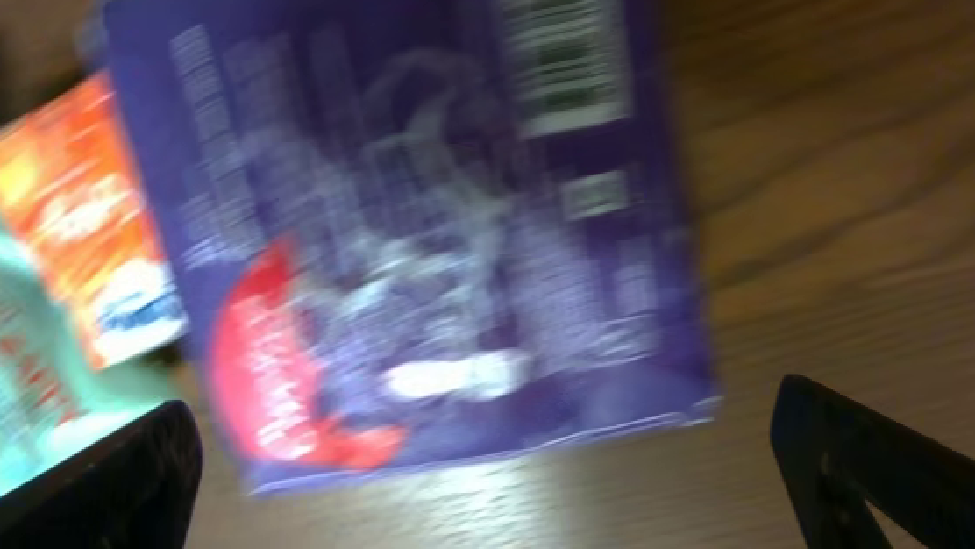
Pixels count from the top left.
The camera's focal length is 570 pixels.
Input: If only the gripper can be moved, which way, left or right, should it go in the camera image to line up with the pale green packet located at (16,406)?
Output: left
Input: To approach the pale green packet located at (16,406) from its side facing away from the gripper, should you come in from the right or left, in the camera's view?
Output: left
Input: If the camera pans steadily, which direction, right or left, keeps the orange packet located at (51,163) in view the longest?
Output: left
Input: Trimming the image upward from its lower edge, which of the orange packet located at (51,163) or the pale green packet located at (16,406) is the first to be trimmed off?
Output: the pale green packet
